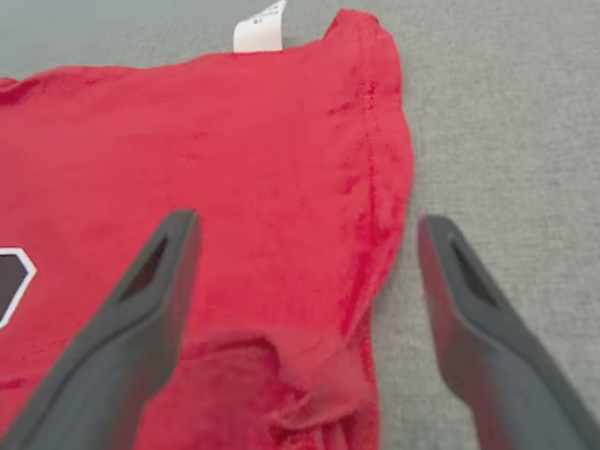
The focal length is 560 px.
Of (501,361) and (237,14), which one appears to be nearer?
(501,361)

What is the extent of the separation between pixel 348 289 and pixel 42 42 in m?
0.31

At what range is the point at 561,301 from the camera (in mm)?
162

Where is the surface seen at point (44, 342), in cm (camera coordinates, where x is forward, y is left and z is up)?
(18.1, 8.1, -3.7)

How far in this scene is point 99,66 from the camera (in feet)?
0.94

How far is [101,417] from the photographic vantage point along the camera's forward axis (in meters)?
0.07

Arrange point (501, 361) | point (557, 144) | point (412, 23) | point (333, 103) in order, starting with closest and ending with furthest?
1. point (501, 361)
2. point (557, 144)
3. point (333, 103)
4. point (412, 23)

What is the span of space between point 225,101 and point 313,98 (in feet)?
0.14

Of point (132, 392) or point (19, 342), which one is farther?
point (19, 342)

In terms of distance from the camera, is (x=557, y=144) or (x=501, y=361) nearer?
(x=501, y=361)

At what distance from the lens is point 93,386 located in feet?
0.23

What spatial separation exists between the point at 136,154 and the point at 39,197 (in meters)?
0.04

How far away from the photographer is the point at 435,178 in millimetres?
203

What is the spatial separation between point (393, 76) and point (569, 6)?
0.374ft

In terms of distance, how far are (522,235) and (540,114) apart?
64 millimetres

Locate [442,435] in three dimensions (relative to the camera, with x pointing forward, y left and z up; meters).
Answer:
(0.145, -0.037, -0.054)

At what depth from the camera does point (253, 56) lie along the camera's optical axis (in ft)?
0.89

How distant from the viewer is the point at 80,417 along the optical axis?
2.67 inches

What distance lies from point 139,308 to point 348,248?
0.10 meters

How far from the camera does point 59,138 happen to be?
0.835ft

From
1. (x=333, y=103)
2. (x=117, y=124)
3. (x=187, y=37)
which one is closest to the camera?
(x=333, y=103)

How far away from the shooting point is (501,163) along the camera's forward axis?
20.2 cm

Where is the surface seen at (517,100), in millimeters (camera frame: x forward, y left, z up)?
(225, -90, 52)
